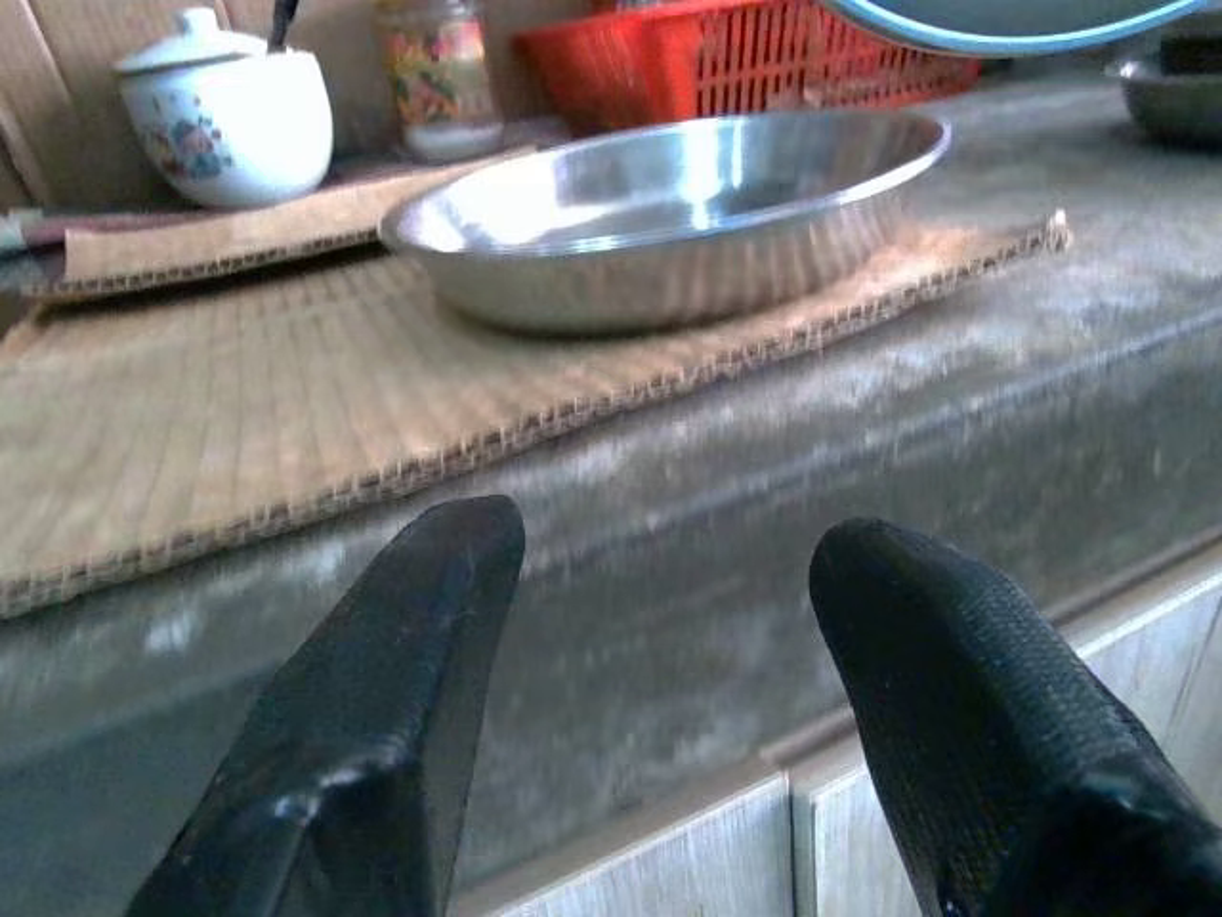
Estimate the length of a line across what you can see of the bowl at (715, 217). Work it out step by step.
True size ≈ 12.3 cm
Edge pixels: (425, 266), (909, 185)
Size in pixels = √((909 - 425)² + (266 - 185)²) = 491 px
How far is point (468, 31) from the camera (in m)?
0.504
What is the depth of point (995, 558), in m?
0.185
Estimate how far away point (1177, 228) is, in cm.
23.5
